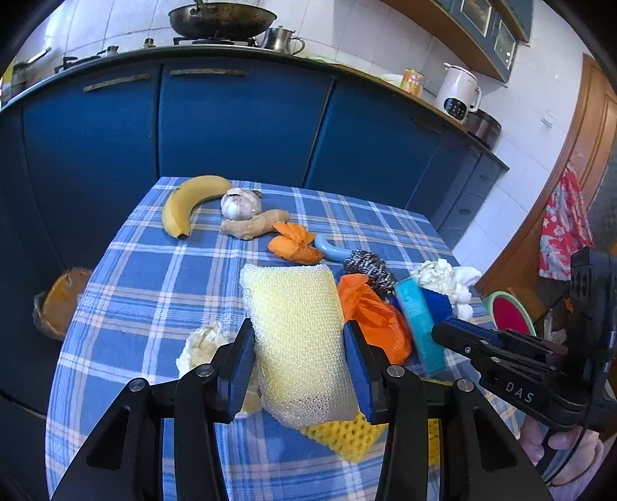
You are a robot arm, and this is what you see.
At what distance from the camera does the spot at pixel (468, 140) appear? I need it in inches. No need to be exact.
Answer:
Close to 28 in.
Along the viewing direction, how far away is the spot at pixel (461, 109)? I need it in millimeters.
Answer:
It's 698 mm away.
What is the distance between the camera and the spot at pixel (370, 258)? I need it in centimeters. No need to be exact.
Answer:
25 cm.
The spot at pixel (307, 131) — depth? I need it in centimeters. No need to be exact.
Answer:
Roughly 51 cm from the viewpoint.
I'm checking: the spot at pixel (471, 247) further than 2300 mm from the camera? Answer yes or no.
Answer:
No
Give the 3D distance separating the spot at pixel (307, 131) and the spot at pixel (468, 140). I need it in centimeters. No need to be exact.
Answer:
I get 72 cm.
